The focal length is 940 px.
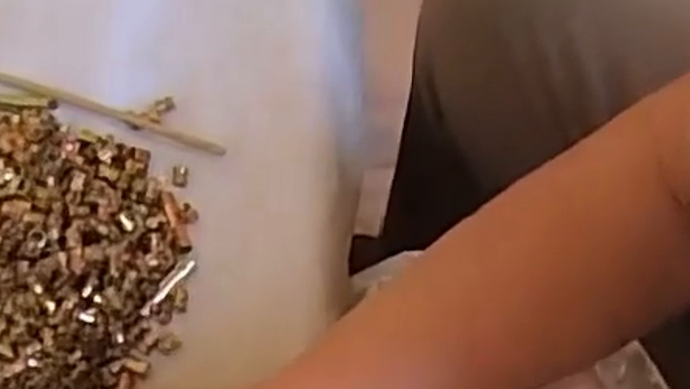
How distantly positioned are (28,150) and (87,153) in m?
0.03

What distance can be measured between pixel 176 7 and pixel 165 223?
162 mm

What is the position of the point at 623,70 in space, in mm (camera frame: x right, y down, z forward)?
(169, -75, 571)

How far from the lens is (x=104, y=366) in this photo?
48.1 cm

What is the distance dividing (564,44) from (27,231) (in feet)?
1.08

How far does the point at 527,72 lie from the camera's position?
0.58 metres

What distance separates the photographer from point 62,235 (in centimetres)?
48.7

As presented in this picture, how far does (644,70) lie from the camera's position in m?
0.57

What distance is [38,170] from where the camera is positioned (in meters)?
0.51

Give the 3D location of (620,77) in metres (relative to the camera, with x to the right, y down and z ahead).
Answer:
(0.168, -0.071, 0.572)

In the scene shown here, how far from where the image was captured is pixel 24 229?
0.48 meters

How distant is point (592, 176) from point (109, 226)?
0.25m

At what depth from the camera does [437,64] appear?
0.59 meters

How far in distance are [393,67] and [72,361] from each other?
0.87 metres

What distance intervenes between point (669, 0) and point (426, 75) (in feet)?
0.49

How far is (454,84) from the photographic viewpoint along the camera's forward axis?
59.5cm

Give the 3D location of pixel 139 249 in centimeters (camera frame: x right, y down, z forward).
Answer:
(-11.0, 3.0, 50.4)

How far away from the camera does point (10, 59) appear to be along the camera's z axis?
58.5cm
